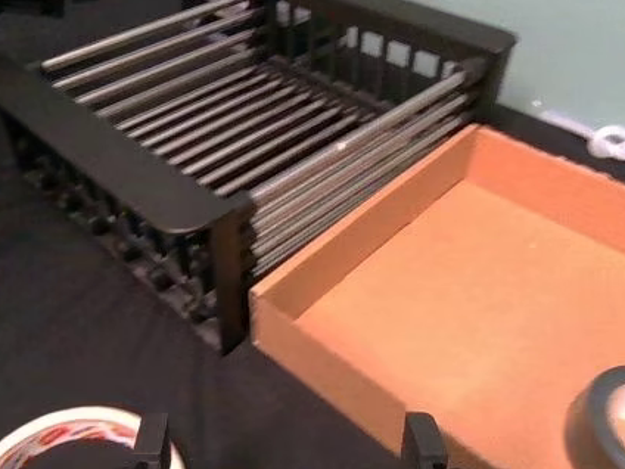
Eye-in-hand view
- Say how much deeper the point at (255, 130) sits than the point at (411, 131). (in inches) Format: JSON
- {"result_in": 4.0}
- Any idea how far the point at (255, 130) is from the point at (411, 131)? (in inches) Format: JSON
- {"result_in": 5.6}
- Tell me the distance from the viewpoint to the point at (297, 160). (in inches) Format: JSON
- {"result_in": 15.7}
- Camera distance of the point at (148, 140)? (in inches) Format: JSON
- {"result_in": 16.0}
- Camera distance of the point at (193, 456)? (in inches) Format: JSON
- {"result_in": 9.5}
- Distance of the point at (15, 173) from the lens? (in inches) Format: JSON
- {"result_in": 15.7}
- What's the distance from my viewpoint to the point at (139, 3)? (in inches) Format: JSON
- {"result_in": 25.3}
